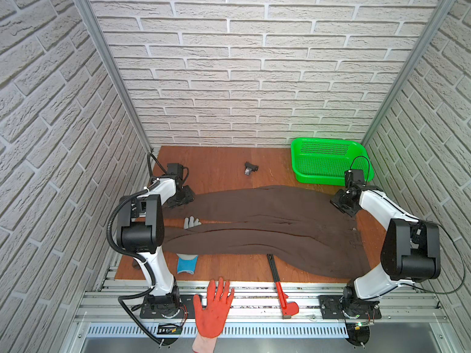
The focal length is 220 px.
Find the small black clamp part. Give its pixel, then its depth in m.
(249, 168), 1.141 m
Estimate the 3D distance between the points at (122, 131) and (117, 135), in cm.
5.1
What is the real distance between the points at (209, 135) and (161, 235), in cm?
76.0
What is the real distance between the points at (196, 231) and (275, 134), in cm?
64.9
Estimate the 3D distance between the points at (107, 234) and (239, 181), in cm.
70.4
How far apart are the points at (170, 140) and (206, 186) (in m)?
0.367
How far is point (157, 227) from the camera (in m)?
0.520
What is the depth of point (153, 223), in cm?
52.0
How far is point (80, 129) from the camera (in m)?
0.738
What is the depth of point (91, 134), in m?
0.795
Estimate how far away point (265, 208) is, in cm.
99.5
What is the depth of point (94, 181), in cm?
81.3
